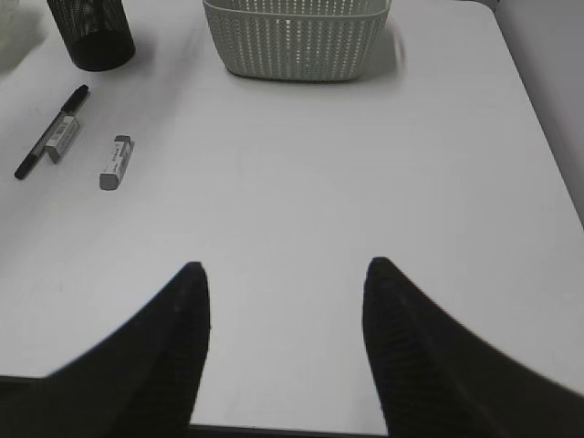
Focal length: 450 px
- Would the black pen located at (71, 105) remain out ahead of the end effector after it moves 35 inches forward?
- nope
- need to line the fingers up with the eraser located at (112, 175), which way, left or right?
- The eraser located at (112, 175)? left.
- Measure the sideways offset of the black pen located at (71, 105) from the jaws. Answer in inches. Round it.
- About 9 inches left, I think.
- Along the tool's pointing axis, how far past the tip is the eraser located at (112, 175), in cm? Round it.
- 28 centimetres.
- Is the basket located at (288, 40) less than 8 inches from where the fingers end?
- nope
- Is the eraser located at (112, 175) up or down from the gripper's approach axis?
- Move down.
